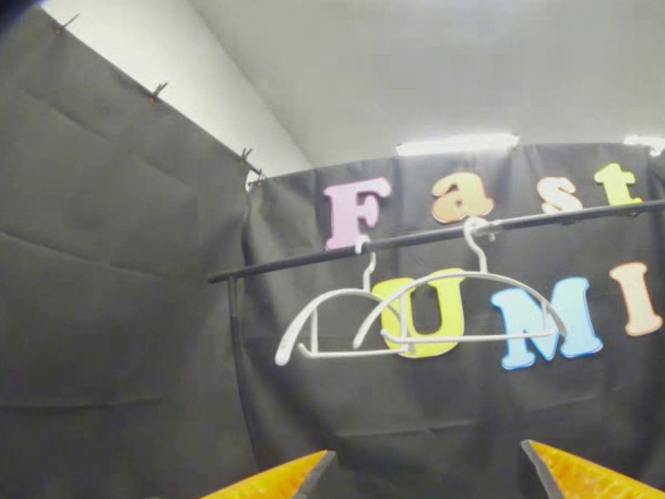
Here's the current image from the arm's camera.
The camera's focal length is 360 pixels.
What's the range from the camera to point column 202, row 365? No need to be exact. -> about 98 cm
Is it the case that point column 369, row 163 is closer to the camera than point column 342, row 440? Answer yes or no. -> no
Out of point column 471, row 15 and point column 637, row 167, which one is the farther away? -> point column 471, row 15
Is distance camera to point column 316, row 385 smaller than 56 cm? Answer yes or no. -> no
